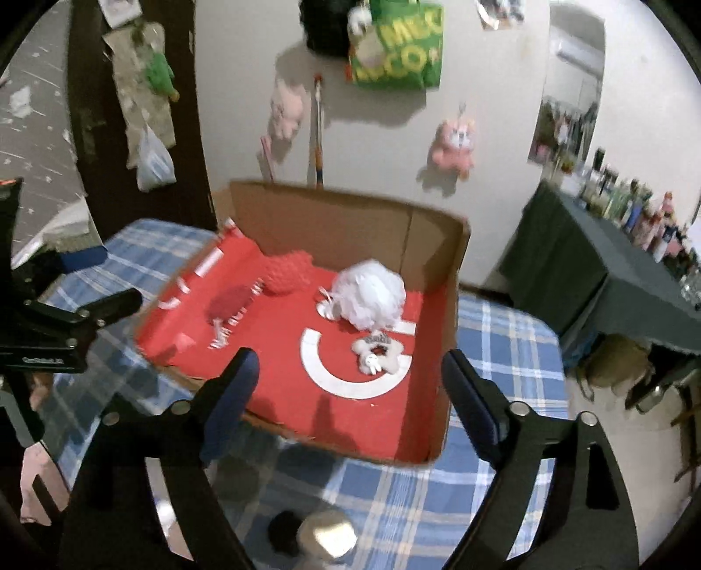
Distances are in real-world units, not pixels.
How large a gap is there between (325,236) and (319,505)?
346 mm

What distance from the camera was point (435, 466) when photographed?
22.0 centimetres

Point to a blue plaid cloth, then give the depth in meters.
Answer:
[504,338], 0.345 meters

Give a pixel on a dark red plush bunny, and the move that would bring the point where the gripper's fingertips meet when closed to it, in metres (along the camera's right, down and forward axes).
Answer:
(230, 301), offset (-0.159, -0.008, 0.210)

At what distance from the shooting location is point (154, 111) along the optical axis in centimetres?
88.5

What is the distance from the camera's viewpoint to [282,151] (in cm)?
127.2

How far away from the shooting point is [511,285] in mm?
1116

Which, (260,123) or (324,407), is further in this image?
(260,123)

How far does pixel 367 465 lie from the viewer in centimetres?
22.4

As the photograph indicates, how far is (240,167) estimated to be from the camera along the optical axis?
1410 mm

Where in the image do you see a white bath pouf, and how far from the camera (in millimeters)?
(370,296), 319 millimeters

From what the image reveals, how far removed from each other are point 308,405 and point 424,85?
1015 millimetres

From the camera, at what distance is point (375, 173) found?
1.208m

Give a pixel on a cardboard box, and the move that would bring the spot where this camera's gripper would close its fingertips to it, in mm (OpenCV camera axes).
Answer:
[454, 281], offset (133, -34, 196)

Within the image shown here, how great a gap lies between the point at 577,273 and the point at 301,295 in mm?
768

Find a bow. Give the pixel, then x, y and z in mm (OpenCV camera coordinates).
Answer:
(377, 351), at (35, 87, 319)

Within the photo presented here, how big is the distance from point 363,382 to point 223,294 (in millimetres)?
220

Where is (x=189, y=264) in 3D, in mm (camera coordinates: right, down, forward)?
(-227, -22, 340)

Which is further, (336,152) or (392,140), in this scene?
(336,152)

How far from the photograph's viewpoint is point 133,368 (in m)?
0.272

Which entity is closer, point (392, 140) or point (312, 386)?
point (312, 386)

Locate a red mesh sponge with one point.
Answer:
[289, 272]

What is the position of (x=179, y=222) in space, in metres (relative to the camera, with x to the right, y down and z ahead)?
(-1.029, -0.345, 1.392)
